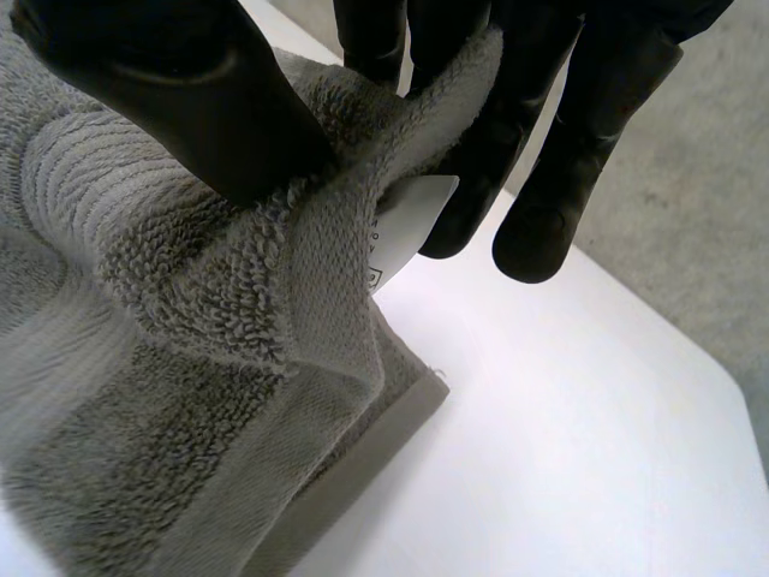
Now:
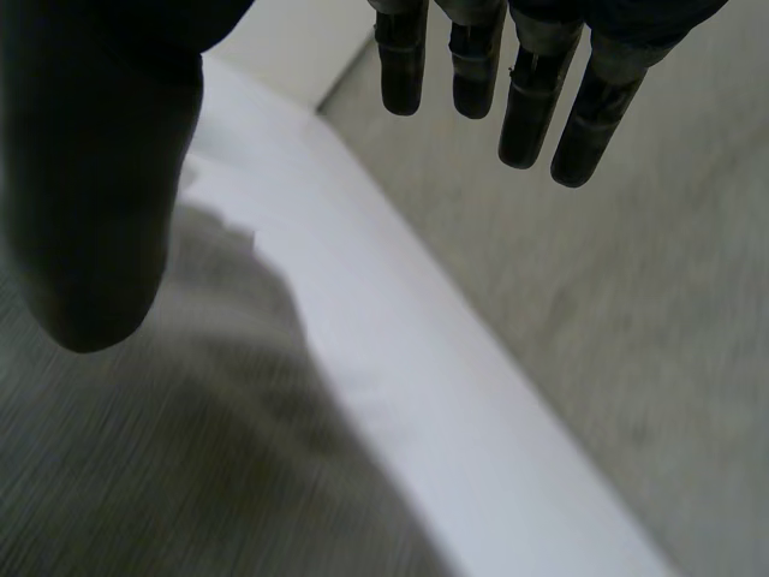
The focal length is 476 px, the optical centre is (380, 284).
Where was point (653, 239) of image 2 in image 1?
out of view
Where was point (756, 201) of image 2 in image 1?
out of view
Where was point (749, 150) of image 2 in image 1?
out of view
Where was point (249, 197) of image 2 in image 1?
out of view
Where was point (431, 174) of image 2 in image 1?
out of view
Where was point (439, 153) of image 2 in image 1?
out of view
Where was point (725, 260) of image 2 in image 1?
out of view
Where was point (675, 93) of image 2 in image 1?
out of view
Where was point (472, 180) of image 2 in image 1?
out of view
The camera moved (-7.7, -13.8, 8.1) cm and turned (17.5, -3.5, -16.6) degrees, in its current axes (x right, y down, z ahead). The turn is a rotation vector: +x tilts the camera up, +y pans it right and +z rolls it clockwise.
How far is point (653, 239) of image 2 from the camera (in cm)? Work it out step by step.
Match in image 1: out of view, so can't triangulate
Depth: about 58.5 cm
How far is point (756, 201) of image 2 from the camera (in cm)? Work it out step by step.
Match in image 1: out of view, so can't triangulate
Depth: about 52.8 cm
